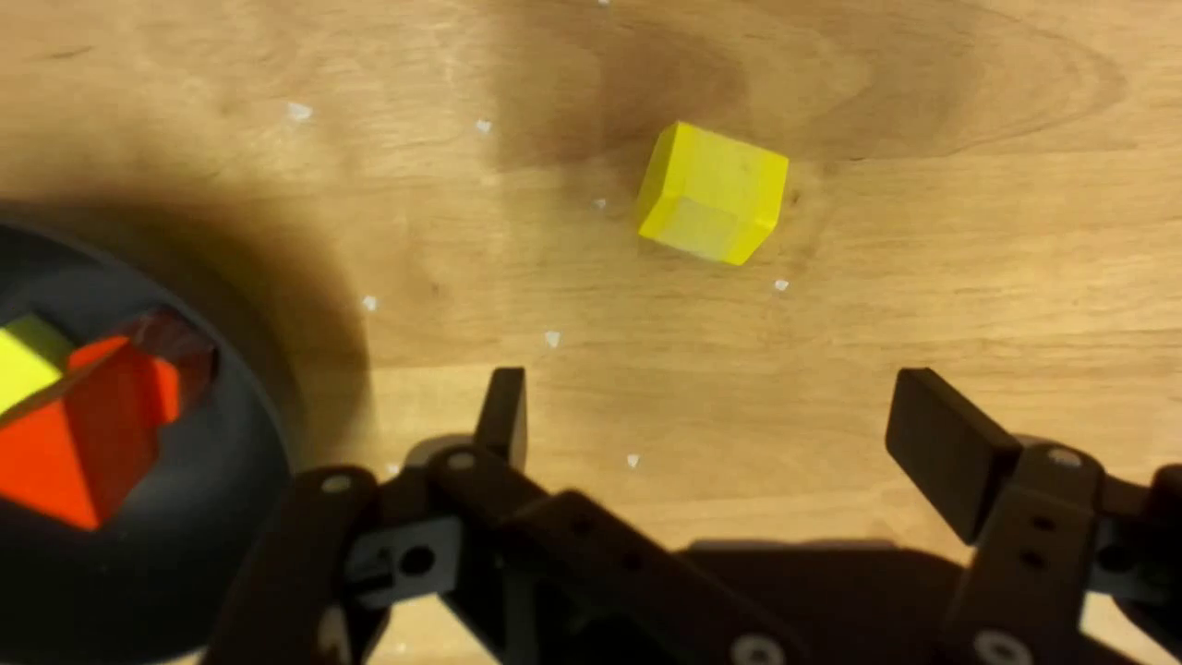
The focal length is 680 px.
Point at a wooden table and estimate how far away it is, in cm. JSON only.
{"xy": [739, 368], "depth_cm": 28.9}
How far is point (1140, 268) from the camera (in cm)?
28.4
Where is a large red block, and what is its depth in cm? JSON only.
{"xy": [83, 442], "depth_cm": 20.5}
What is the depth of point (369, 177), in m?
0.247
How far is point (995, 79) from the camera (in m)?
0.248
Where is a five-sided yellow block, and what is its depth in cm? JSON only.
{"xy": [710, 193], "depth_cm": 22.0}
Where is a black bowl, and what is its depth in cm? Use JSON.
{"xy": [218, 500], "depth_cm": 28.0}
